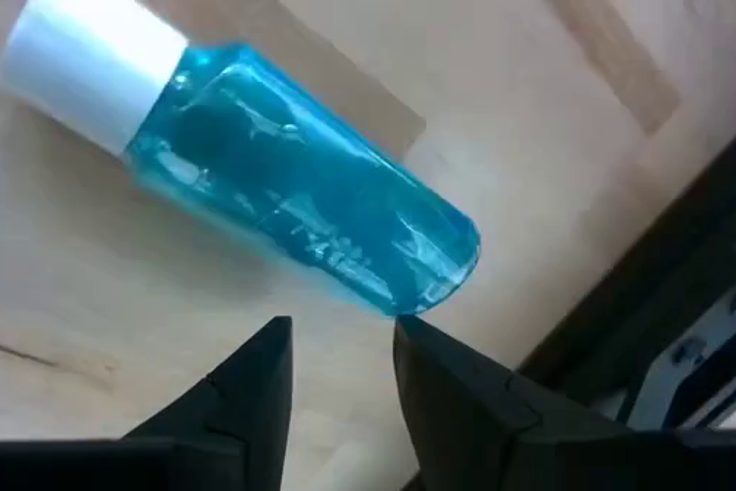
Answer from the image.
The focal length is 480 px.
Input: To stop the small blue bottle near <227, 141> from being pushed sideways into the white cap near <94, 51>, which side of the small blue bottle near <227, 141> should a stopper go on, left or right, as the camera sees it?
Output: left
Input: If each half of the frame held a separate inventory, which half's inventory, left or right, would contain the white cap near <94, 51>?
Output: left
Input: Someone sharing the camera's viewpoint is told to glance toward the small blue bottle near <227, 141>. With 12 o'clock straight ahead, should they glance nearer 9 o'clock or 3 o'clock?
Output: 9 o'clock
